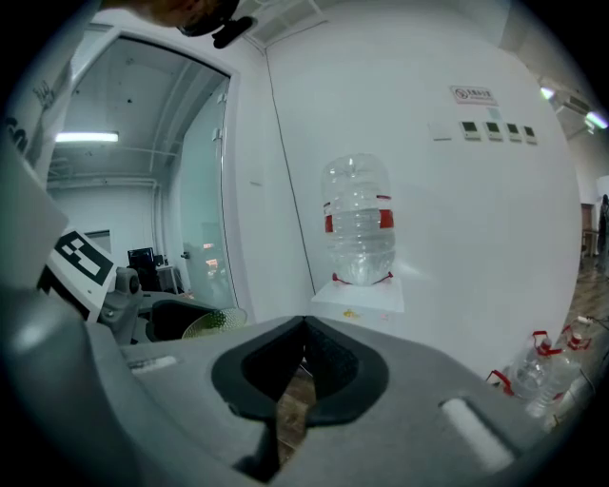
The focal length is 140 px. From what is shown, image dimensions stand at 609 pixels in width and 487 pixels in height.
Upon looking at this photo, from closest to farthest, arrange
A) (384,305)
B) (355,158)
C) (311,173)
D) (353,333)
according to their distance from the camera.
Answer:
1. (353,333)
2. (384,305)
3. (355,158)
4. (311,173)

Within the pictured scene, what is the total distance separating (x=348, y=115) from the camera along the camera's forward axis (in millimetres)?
581

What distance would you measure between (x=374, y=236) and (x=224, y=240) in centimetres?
73.3

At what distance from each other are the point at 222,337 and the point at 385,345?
3.47 inches

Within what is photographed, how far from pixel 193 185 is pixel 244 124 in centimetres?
61.2

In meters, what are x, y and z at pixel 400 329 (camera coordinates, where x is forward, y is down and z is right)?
(0.339, 0.253, 0.280)

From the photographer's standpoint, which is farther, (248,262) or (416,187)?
(248,262)

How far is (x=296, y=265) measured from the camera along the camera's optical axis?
0.850m

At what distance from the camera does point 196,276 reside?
107.6 centimetres

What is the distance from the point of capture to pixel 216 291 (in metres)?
0.882

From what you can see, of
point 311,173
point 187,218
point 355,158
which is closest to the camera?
point 355,158

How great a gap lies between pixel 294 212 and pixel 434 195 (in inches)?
27.35

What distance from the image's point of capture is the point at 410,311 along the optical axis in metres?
0.552

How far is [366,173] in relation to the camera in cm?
40.9

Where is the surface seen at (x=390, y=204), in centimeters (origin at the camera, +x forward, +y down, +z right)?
(42.7, -13.1, 28.5)

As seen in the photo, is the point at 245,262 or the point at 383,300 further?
the point at 245,262

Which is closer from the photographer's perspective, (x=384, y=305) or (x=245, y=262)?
(x=384, y=305)

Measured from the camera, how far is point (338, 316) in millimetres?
436

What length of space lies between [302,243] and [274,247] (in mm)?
215

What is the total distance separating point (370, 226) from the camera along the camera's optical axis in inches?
16.08

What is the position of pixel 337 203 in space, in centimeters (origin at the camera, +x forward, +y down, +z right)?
(45.3, -13.2, 10.7)

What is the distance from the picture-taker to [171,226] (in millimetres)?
2486

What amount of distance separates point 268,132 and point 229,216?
2.175 feet
